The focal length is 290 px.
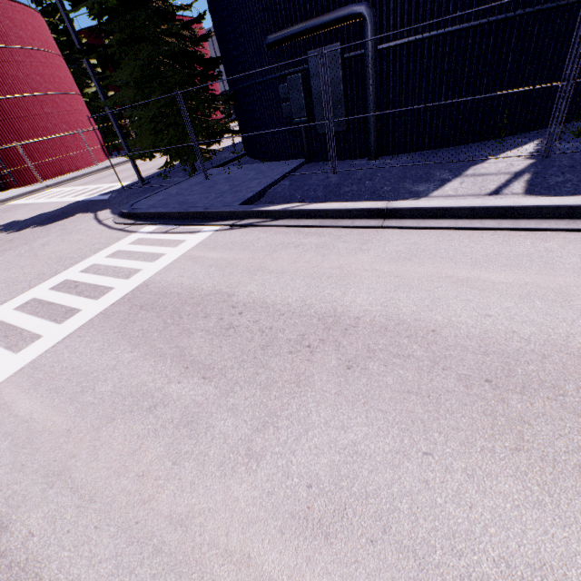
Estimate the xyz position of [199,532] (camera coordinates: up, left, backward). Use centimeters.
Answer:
(-180, 68, -216)

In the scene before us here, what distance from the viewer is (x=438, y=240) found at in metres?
4.98

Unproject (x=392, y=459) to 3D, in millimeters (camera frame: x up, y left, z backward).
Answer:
(-1352, -816, -2320)

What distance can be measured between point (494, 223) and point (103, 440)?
6305 mm

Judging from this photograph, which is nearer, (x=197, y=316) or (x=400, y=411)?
(x=400, y=411)

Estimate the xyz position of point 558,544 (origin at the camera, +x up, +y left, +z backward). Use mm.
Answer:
(-1546, -1634, -1770)

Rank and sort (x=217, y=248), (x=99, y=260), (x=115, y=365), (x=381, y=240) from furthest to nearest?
(x=99, y=260) > (x=217, y=248) > (x=381, y=240) > (x=115, y=365)

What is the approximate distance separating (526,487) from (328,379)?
1681 mm

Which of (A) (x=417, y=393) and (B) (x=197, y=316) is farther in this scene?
(B) (x=197, y=316)

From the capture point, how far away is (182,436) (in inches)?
112

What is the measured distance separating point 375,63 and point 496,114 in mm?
3981

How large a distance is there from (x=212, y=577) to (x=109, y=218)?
1146 cm

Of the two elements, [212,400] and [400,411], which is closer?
[400,411]

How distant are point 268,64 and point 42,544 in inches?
512

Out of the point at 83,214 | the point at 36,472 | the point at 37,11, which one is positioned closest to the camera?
the point at 36,472

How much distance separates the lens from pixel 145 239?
25.9ft

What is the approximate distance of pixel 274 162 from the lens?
11898mm

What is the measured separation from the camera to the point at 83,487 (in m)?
2.60

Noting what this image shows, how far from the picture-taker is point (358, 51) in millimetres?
8617

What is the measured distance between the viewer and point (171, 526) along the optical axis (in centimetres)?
223

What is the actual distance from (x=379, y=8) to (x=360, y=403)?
10.3 meters

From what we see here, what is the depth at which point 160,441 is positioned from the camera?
2834 mm

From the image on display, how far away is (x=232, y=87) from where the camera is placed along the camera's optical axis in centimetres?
1335
